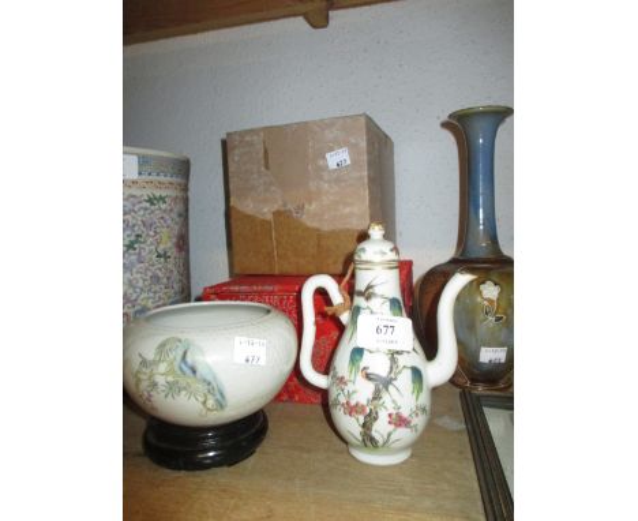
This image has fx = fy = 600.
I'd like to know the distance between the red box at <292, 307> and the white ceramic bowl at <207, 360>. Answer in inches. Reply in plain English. 5.8 in
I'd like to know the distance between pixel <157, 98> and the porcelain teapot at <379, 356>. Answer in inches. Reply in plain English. 21.4 in
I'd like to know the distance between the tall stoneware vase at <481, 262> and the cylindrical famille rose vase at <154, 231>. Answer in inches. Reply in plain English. 13.6 in
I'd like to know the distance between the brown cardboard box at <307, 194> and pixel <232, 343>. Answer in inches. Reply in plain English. 7.5 in
